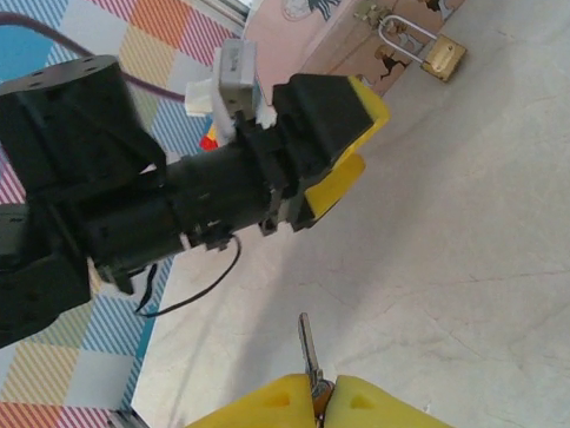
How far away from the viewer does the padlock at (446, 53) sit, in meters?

0.368 meters

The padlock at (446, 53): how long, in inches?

3.0 inches

